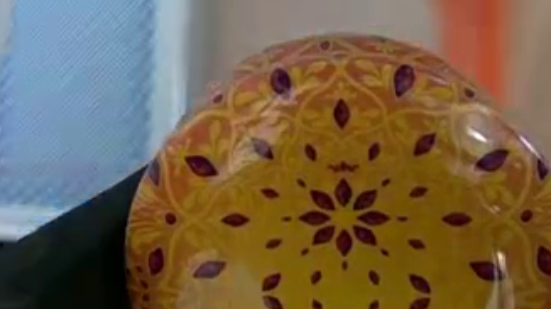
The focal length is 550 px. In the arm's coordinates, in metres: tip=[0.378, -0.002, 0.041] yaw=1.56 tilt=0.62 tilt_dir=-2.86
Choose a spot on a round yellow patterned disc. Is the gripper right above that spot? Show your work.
Round yellow patterned disc: pixel (354, 215)
Where the gripper would land: (315, 188)
Gap right in the picture ≈ 0.010 m
Gap up in the picture ≈ -0.006 m
Picture right, in the arm's axes = (cos(yaw), sin(yaw)) = (cos(1.56), sin(1.56)) = (0.011, 1.000)
Picture up, in the arm's axes = (-sin(yaw), cos(yaw)) = (-1.000, 0.011)
Move = gap right × picture right + gap up × picture up = 0.010 × (0.011, 1.000) + (-0.006) × (-1.000, 0.011) = (0.006, 0.010) m
Goal = tip + move = (0.378, -0.002) + (0.006, 0.010) = (0.384, 0.008) m
Distance to move = √(0.006² + 0.010²) = 0.012 m
Lined up (within 0.02 m)? 0.012 < 0.02, so yes
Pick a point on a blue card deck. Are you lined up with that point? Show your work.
Blue card deck: pixel (78, 71)
Where the gripper would land: (315, 188)
Gap right in the picture ≈ -0.076 m
Gap up in the picture ≈ 0.039 m
Picture right, in the arm's axes = (cos(yaw), sin(yaw)) = (cos(1.56), sin(1.56)) = (0.011, 1.000)
Picture up, in the arm's axes = (-sin(yaw), cos(yaw)) = (-1.000, 0.011)
Move = gap right × picture right + gap up × picture up = -0.076 × (0.011, 1.000) + 0.039 × (-1.000, 0.011) = (-0.040, -0.076) m
Goal = tip + move = (0.378, -0.002) + (-0.040, -0.076) = (0.338, -0.078) m
Distance to move = √((-0.040)² + (-0.076)²) = 0.086 m
Lined up (within 0.02 m)? 0.086 ≥ 0.02, so no
